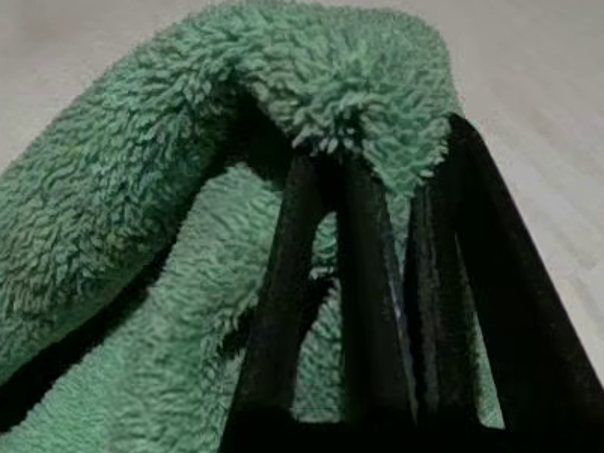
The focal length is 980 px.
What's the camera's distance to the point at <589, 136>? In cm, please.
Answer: 28.3 centimetres
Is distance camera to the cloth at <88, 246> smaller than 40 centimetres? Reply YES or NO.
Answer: YES
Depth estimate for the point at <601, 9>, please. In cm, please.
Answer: 30.2 centimetres
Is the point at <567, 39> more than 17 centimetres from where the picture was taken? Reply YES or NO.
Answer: YES
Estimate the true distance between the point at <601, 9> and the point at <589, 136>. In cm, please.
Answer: 4.7 centimetres
